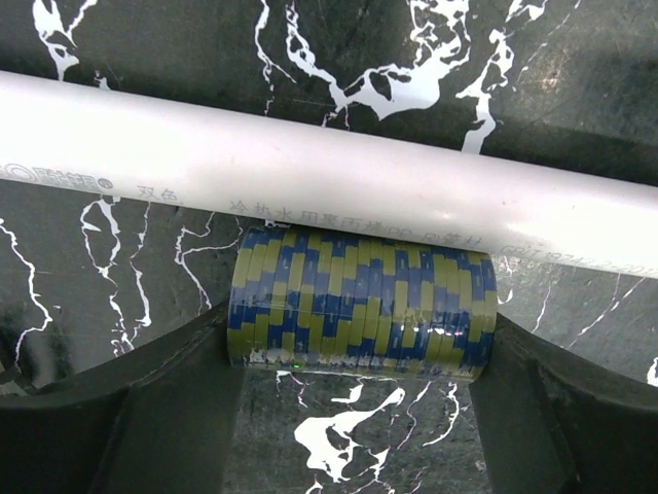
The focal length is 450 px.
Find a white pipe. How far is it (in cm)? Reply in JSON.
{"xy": [39, 131], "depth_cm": 9.6}
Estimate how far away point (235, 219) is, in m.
0.136
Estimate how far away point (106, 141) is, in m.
0.098
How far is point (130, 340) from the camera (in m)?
0.156
